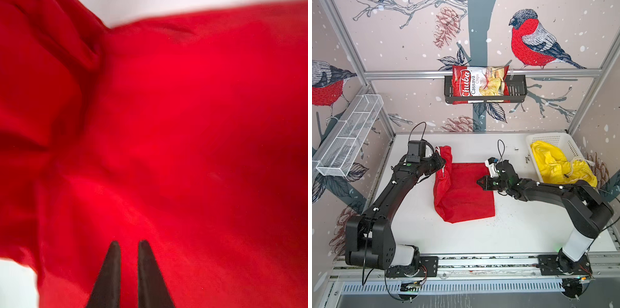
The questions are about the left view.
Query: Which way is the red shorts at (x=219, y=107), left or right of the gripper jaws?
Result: right
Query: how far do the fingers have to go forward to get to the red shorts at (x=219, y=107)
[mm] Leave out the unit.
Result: 96
